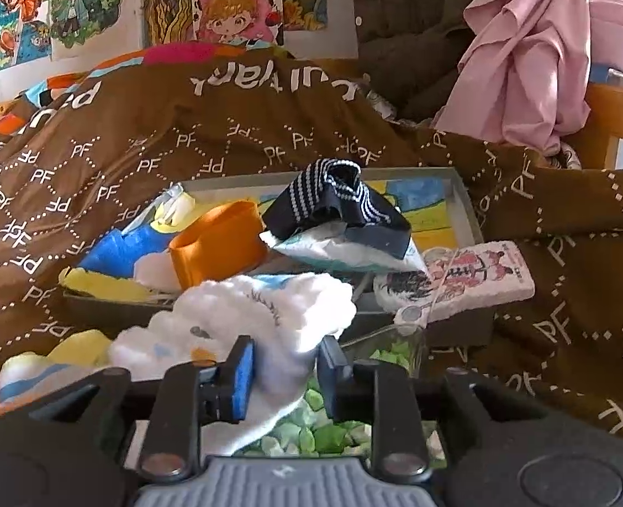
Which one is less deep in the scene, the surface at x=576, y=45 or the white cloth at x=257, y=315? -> The white cloth at x=257, y=315.
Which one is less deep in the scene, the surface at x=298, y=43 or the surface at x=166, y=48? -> The surface at x=166, y=48.
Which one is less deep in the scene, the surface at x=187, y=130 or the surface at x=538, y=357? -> The surface at x=538, y=357.
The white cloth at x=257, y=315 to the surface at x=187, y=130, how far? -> 53.2 centimeters.
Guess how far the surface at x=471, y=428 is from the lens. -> 6.5 centimeters.
